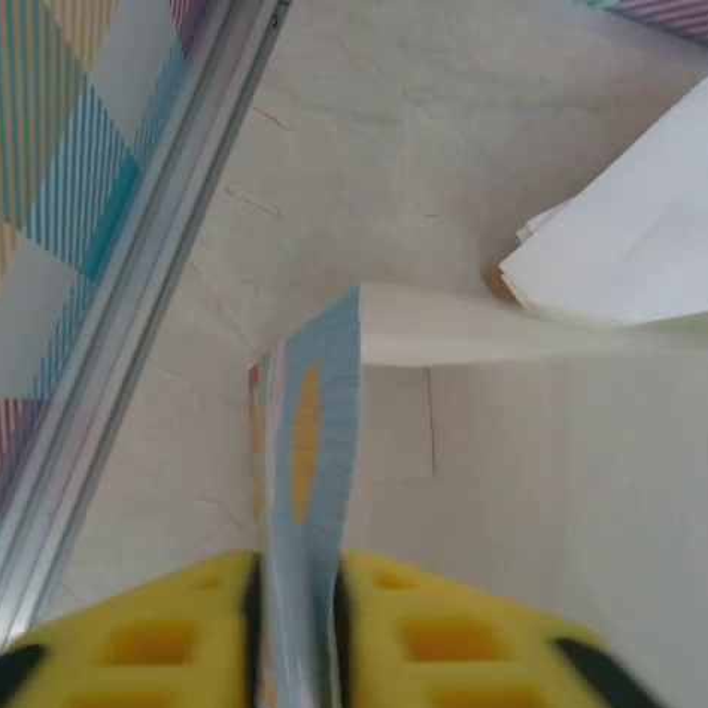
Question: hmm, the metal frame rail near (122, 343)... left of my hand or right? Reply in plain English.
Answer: Left for the metal frame rail near (122, 343).

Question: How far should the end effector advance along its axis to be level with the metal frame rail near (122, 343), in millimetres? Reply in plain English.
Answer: I'd say 278 millimetres.

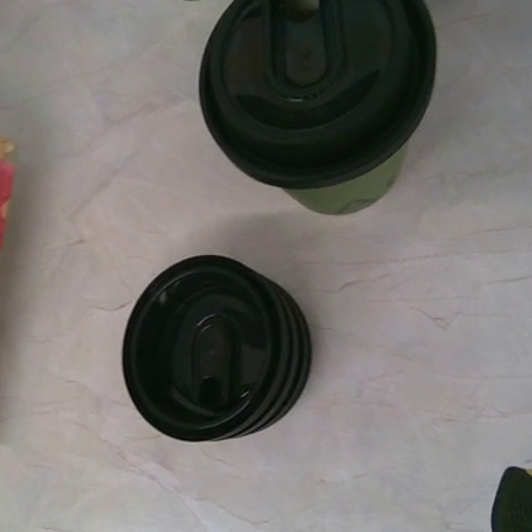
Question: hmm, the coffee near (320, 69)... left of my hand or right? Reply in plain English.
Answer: Right for the coffee near (320, 69).

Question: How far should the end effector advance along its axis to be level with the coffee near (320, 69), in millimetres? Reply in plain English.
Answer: I'd say 138 millimetres.

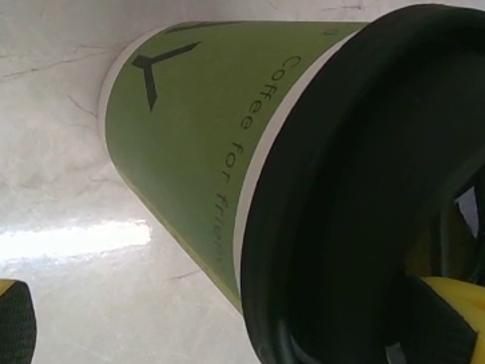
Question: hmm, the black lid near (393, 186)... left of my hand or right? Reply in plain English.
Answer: Right for the black lid near (393, 186).

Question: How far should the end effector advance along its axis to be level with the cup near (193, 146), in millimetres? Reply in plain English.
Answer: I'd say 31 millimetres.

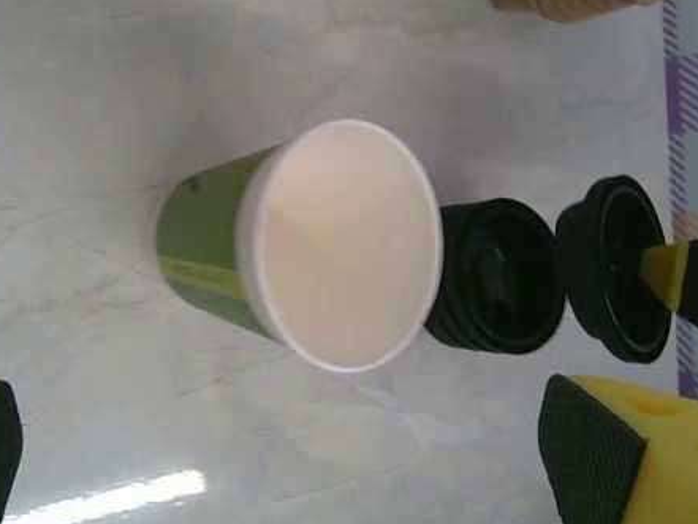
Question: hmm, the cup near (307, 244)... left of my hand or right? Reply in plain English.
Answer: Right for the cup near (307, 244).

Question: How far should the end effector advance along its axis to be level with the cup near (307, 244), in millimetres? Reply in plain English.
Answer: I'd say 194 millimetres.

